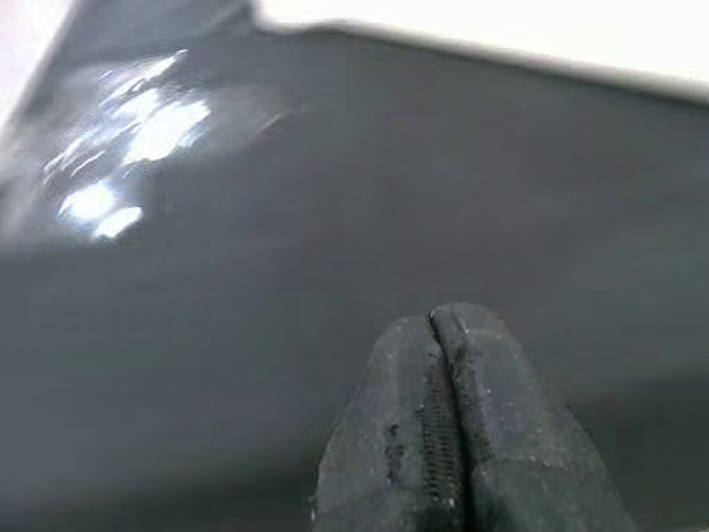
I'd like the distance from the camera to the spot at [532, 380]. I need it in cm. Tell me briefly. The camera is 7.3 centimeters from the spot at [532, 380].
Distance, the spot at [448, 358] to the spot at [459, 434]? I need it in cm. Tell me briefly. Somewhere around 1.4 centimeters.
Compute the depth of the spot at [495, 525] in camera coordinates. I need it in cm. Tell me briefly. 5.6 centimeters, roughly.
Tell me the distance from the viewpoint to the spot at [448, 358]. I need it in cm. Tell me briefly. 7.8 centimeters or so.
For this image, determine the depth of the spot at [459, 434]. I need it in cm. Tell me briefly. I'd estimate 6.6 centimeters.
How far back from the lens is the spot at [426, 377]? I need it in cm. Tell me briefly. I'd say 7.3 centimeters.
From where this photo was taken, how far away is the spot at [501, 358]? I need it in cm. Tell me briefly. I'd say 7.5 centimeters.
